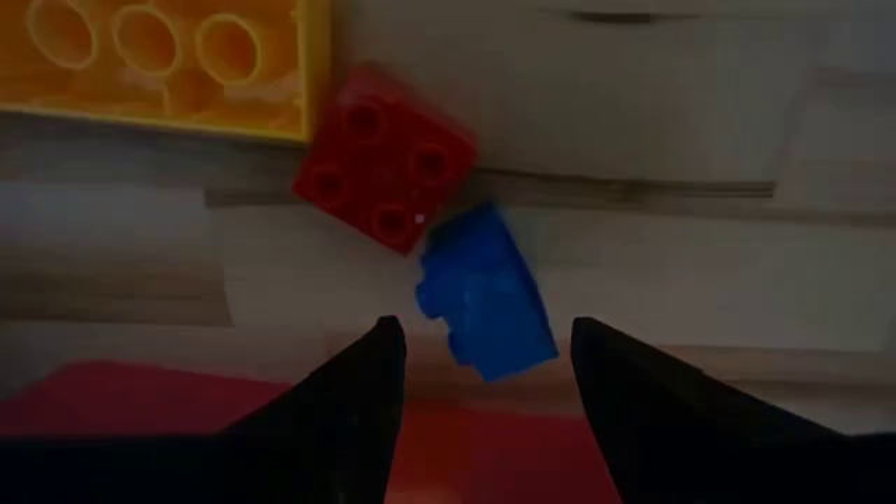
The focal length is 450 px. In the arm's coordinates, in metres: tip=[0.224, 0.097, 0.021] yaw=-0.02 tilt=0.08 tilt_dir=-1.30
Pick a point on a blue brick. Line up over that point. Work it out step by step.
Blue brick: at (482, 297)
Where the gripper would land: (493, 334)
Offset right in the image: about -0.003 m
Offset up in the image: about 0.013 m
Image right, in the arm's axes = (cos(yaw), sin(yaw)) = (cos(-0.02), sin(-0.02)) = (1.000, -0.020)
Image up, in the arm's axes = (-sin(yaw), cos(yaw)) = (0.020, 1.000)
Move = offset right * image right + offset up * image up = -0.003 * (1.000, -0.020) + 0.013 * (0.020, 1.000) = (-0.003, 0.013) m
Goal = tip + move = (0.224, 0.097) + (-0.003, 0.013) = (0.221, 0.110) m
Distance to move = sqrt((-0.003)^2 + 0.013^2) = 0.013 m
Lined up to begin with (within 0.02 m)? 0.013 < 0.02, so yes
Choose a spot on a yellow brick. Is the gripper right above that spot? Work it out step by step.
Yellow brick: at (160, 63)
Where the gripper would land: (493, 334)
Offset right in the image: about -0.068 m
Offset up in the image: about 0.061 m
Image right, in the arm's axes = (cos(yaw), sin(yaw)) = (cos(-0.02), sin(-0.02)) = (1.000, -0.020)
Image up, in the arm's axes = (-sin(yaw), cos(yaw)) = (0.020, 1.000)
Move = offset right * image right + offset up * image up = -0.068 * (1.000, -0.020) + 0.061 * (0.020, 1.000) = (-0.067, 0.062) m
Goal = tip + move = (0.224, 0.097) + (-0.067, 0.062) = (0.157, 0.159) m
Distance to move = sqrt((-0.067)^2 + 0.062^2) = 0.091 m
Lined up (within 0.02 m)? 0.091 >= 0.02, so no
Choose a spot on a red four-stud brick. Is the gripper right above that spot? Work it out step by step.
Red four-stud brick: at (385, 158)
Where the gripper would land: (493, 334)
Offset right in the image: about -0.024 m
Offset up in the image: about 0.042 m
Image right, in the arm's axes = (cos(yaw), sin(yaw)) = (cos(-0.02), sin(-0.02)) = (1.000, -0.020)
Image up, in the arm's axes = (-sin(yaw), cos(yaw)) = (0.020, 1.000)
Move = offset right * image right + offset up * image up = -0.024 * (1.000, -0.020) + 0.042 * (0.020, 1.000) = (-0.023, 0.042) m
Goal = tip + move = (0.224, 0.097) + (-0.023, 0.042) = (0.201, 0.139) m
Distance to move = sqrt((-0.023)^2 + 0.042^2) = 0.048 m
Lined up (within 0.02 m)? 0.048 >= 0.02, so no
